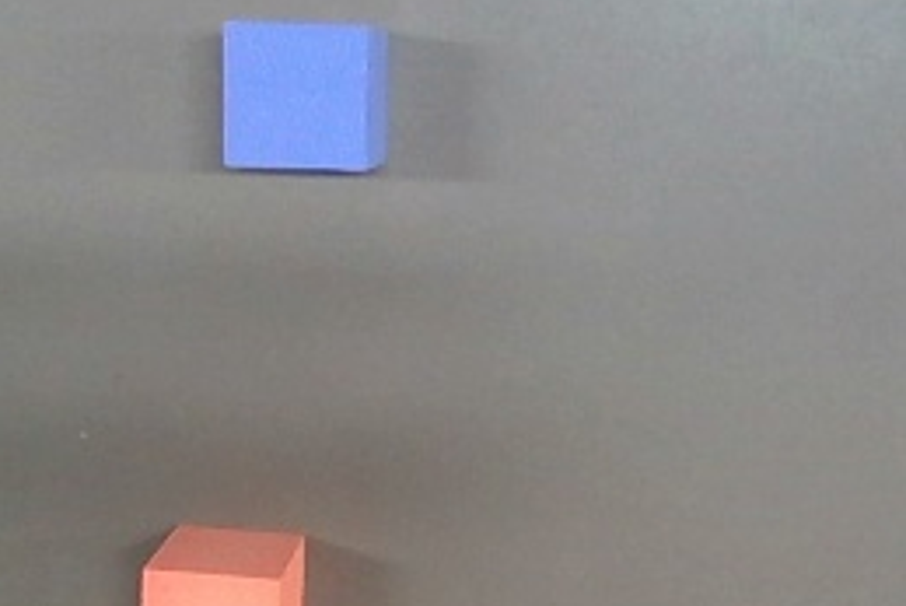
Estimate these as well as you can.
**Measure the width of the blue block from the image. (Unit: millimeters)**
66 millimeters

